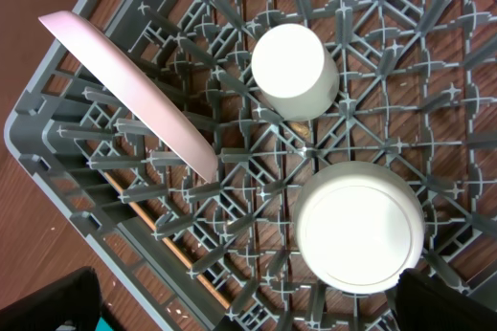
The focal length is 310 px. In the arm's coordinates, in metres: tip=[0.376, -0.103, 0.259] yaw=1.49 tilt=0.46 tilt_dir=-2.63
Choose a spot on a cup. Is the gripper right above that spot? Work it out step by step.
Cup: at (295, 75)
Spot straight below the gripper: (303, 203)
Gap right in the image ≈ -0.005 m
Gap up in the image ≈ 0.102 m
Image right, in the arm's axes = (cos(yaw), sin(yaw)) = (cos(1.49), sin(1.49)) = (0.081, 0.997)
Image up, in the arm's axes = (-sin(yaw), cos(yaw)) = (-0.997, 0.081)
Move = gap right × image right + gap up × image up = -0.005 × (0.081, 0.997) + 0.102 × (-0.997, 0.081) = (-0.102, 0.003) m
Target = tip + move = (0.376, -0.103) + (-0.102, 0.003) = (0.274, -0.100) m
Length of the move = √((-0.102)² + 0.003²) = 0.102 m
Lined up (within 0.02 m)? 0.102 ≥ 0.02, so no
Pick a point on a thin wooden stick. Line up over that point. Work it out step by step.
Thin wooden stick: at (136, 209)
Spot straight below the gripper: (303, 203)
Gap right in the image ≈ -0.214 m
Gap up in the image ≈ -0.028 m
Image right, in the arm's axes = (cos(yaw), sin(yaw)) = (cos(1.49), sin(1.49)) = (0.081, 0.997)
Image up, in the arm's axes = (-sin(yaw), cos(yaw)) = (-0.997, 0.081)
Move = gap right × image right + gap up × image up = -0.214 × (0.081, 0.997) + (-0.028) × (-0.997, 0.081) = (0.011, -0.216) m
Target = tip + move = (0.376, -0.103) + (0.011, -0.216) = (0.387, -0.319) m
Length of the move = √(0.011² + (-0.216)²) = 0.216 m
Lined up before the move (within 0.02 m)? 0.216 ≥ 0.02, so no
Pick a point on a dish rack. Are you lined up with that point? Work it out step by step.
Dish rack: at (455, 128)
Spot straight below the gripper: (303, 203)
Gap right in the image ≈ 0.141 m
Gap up in the image ≈ 0.069 m
Image right, in the arm's axes = (cos(yaw), sin(yaw)) = (cos(1.49), sin(1.49)) = (0.081, 0.997)
Image up, in the arm's axes = (-sin(yaw), cos(yaw)) = (-0.997, 0.081)
Move = gap right × image right + gap up × image up = 0.141 × (0.081, 0.997) + 0.069 × (-0.997, 0.081) = (-0.057, 0.146) m
Target = tip + move = (0.376, -0.103) + (-0.057, 0.146) = (0.319, 0.043) m
Length of the move = √((-0.057)² + 0.146²) = 0.157 m
Lined up (within 0.02 m)? 0.157 ≥ 0.02, so no
